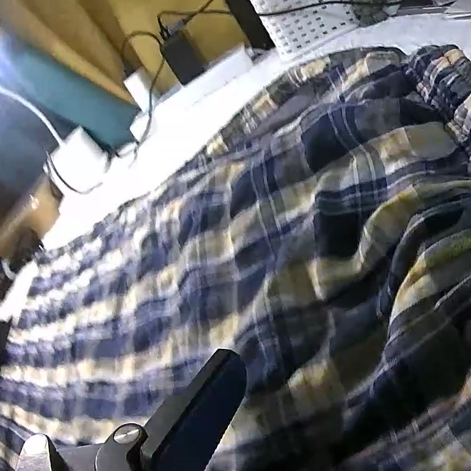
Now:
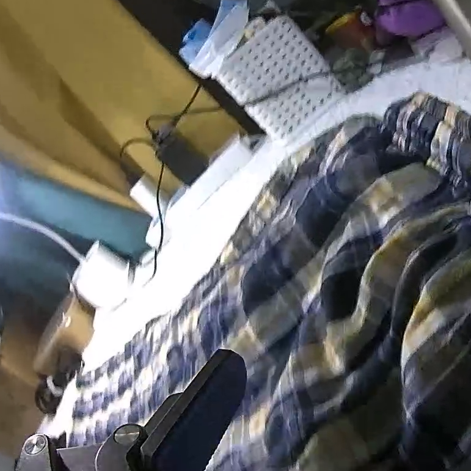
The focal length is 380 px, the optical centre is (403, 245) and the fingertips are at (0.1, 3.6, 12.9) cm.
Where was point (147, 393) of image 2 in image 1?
[111, 274]
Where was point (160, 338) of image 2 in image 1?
[134, 222]
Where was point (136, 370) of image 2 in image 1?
[102, 251]
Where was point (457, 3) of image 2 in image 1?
out of view
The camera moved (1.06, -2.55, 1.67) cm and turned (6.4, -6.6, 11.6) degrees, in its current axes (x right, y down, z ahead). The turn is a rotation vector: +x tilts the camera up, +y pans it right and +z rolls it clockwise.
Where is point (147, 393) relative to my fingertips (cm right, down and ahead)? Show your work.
Same point in image 1: (111, 274)
Lens distortion: noticeable, but triangulation still works here
Without the rotation = (111, 274) rotated by (-6.4, 6.6, -11.6) degrees = (184, 364)
Shift in x = 184 - 147 = 37 px
Pixels from centre = 184 - 403 = -219 px
Depth = (focal length * move right - pixels from centre * move ahead) / shift = (380 * 1.06 - (-219) * 1.67) / 37 = (402.8 - (-365.73)) / 37 = 768.53 / 37 = 20.8 cm
Right of the camera ≈ -18.2 cm
Down from the camera ≈ 10.4 cm
Offset = (right, down, depth) - fingertips = (-18.2, 10.4, 20.8) - (0.1, 3.6, 12.9) = (-18.3, 6.8, 7.9) cm
Would the fingertips close on that exact spot? no
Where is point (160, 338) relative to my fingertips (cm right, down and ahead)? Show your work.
Same point in image 1: (134, 222)
Lens distortion: too large to triangulate
Depth ≈ 23.0 cm
Right of the camera ≈ -17.9 cm
Down from the camera ≈ 6.8 cm
Offset = (right, down, depth) - fingertips = (-17.9, 6.8, 23.0) - (0.1, 3.6, 12.9) = (-18.0, 3.2, 10.1) cm
Would the fingertips close on that exact spot? no
